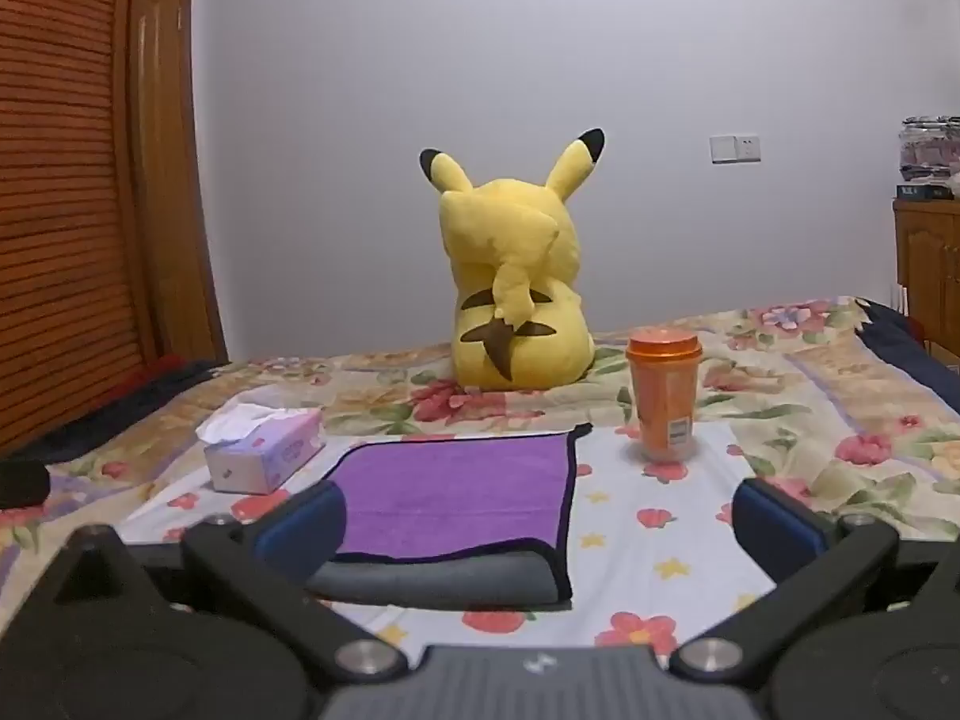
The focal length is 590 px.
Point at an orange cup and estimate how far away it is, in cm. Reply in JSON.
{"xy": [664, 358], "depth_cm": 58.7}
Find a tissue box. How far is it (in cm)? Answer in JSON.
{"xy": [255, 465], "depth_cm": 60.2}
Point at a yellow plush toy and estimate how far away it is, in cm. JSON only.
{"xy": [510, 243], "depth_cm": 90.3}
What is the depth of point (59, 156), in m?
0.774
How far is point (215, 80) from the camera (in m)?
1.875
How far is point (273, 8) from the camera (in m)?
1.793
